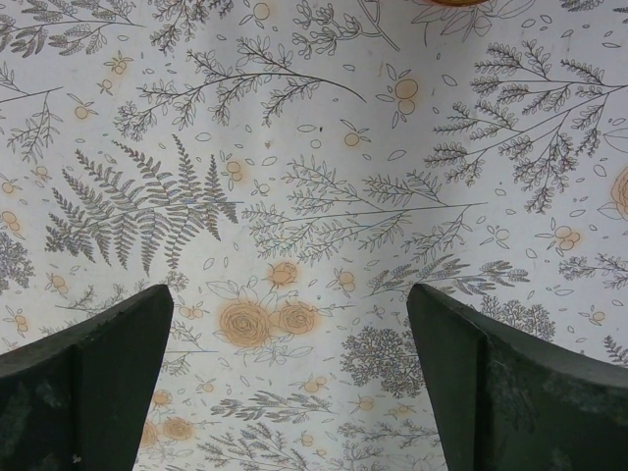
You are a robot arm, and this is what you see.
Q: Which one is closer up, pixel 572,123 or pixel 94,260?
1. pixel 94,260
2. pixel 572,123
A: 2
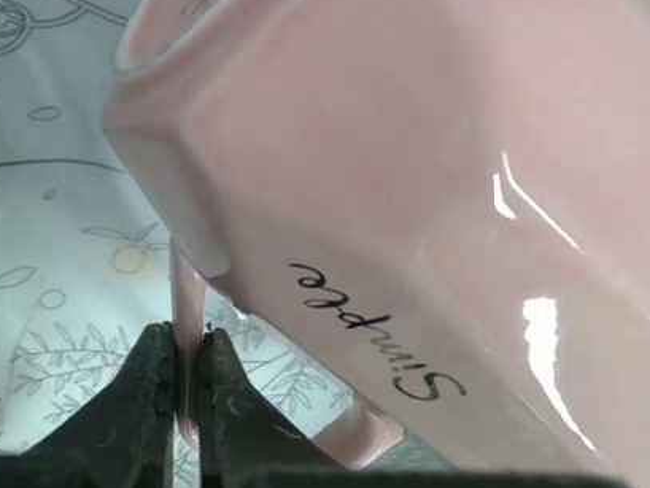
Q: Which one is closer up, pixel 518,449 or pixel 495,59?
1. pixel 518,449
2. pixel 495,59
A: 2
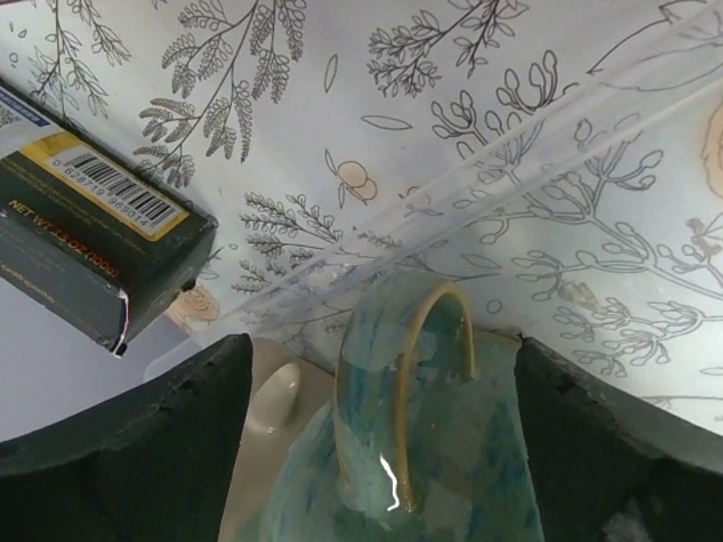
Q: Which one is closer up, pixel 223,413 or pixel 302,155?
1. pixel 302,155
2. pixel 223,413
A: 2
